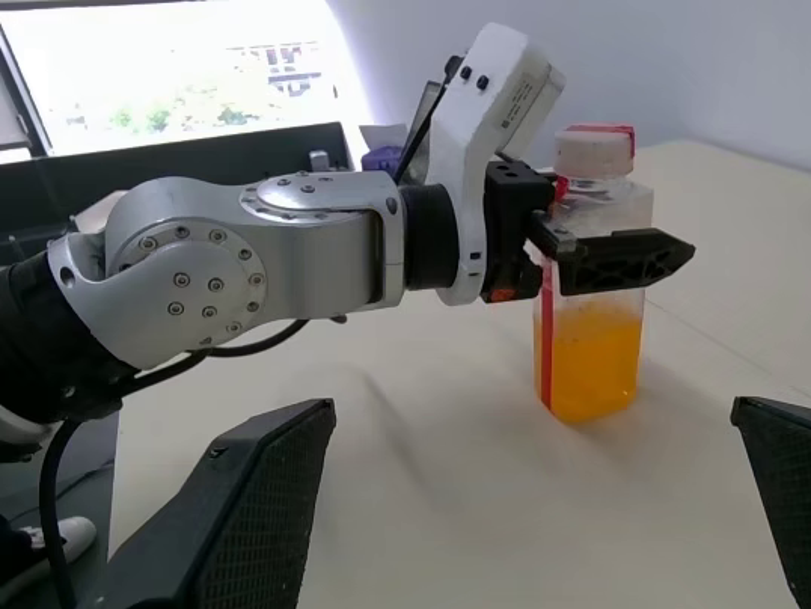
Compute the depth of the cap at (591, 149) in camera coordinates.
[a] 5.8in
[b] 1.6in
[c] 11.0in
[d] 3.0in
[c]
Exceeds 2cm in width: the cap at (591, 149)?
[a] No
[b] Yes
[b]
